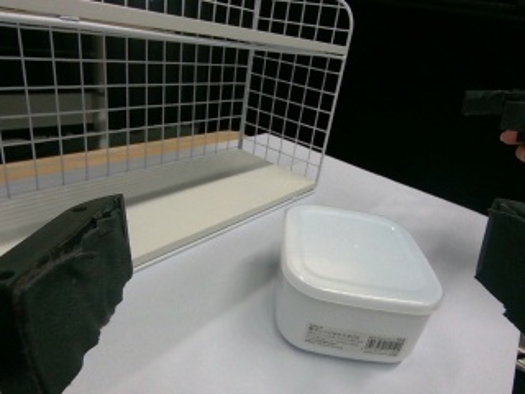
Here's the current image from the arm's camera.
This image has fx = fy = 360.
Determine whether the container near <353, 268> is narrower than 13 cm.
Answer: yes
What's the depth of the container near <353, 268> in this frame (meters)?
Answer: 0.246
